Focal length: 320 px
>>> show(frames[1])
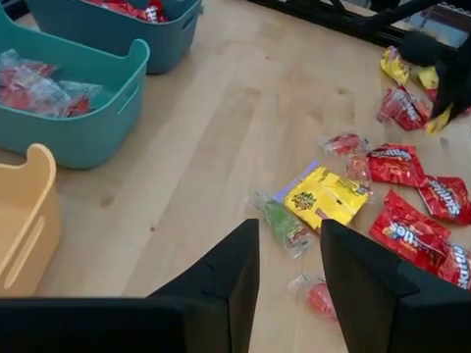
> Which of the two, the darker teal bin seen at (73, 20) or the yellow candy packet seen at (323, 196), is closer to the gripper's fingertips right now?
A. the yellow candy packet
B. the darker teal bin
A
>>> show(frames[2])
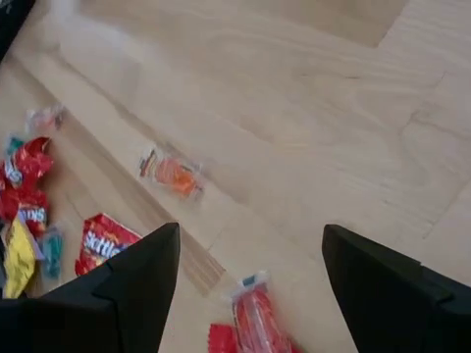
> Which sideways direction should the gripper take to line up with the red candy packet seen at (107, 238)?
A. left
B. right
A
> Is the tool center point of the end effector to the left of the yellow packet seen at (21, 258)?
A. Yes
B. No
B
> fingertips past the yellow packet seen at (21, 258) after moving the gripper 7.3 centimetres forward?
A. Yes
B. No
B
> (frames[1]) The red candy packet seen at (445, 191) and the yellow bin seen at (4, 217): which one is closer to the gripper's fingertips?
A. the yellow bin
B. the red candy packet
A
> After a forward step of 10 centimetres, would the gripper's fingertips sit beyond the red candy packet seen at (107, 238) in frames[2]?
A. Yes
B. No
B
